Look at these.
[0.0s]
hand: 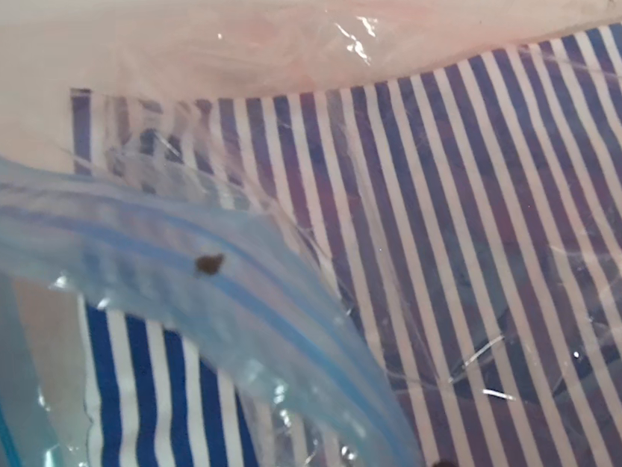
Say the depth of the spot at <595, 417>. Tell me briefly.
Maybe 15.1cm.

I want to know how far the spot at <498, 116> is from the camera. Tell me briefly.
Around 18.8cm.

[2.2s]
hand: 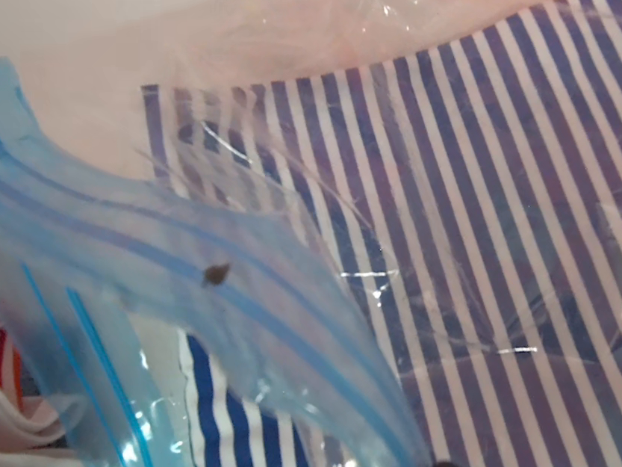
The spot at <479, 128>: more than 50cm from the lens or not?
No

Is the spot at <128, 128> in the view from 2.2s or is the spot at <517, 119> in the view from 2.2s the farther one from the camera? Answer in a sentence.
The spot at <128, 128> in the view from 2.2s is more distant.

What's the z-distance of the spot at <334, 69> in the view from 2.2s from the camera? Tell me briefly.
Depth: 22.0cm.

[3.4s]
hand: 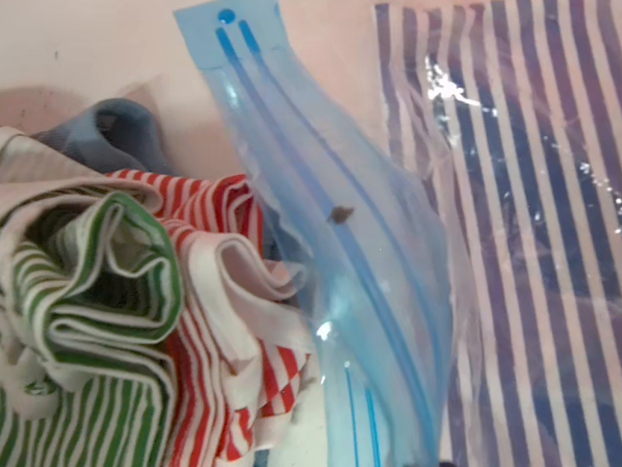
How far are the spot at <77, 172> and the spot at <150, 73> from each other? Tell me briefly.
About 7.4cm apart.

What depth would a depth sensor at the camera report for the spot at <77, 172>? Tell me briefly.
Looks like 28.5cm.

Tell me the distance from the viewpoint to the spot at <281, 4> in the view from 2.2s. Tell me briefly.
24.0cm from the camera.

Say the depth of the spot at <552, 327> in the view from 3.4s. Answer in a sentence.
It's roughly 17.0cm from the lens.

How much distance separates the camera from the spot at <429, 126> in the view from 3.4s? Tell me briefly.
Approximately 20.9cm.

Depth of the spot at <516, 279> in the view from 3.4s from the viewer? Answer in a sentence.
It's roughly 17.9cm from the lens.

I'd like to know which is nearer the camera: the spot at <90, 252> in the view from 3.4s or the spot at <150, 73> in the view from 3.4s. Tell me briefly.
The spot at <90, 252> in the view from 3.4s.

